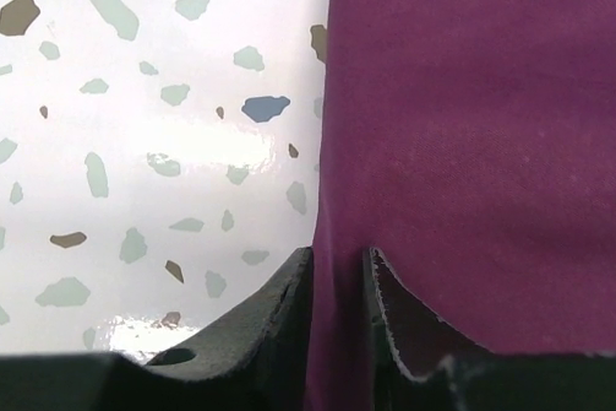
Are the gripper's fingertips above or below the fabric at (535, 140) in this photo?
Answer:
below
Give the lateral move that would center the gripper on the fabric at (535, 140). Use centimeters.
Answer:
right by 7.6 cm
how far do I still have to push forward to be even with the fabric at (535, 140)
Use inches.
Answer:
2.2 in
